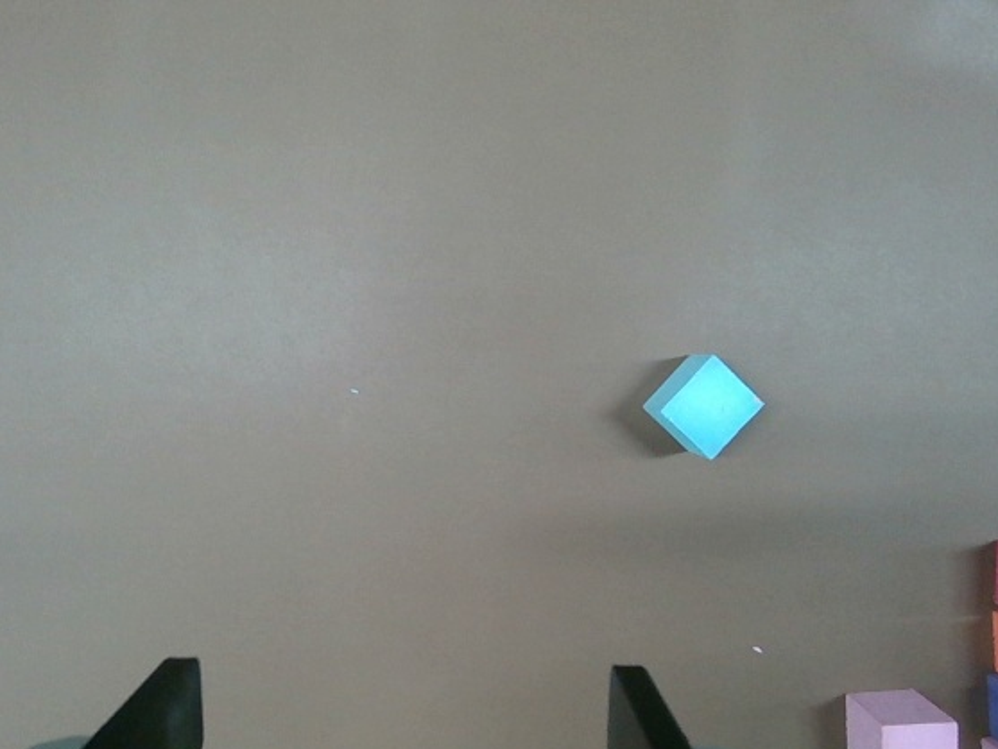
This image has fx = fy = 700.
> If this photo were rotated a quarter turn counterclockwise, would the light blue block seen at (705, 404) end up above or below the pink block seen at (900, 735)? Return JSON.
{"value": "below"}
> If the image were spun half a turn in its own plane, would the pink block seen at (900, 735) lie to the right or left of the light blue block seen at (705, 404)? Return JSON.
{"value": "left"}
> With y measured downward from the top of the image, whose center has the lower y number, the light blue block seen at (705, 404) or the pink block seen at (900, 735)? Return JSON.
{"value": "the light blue block"}
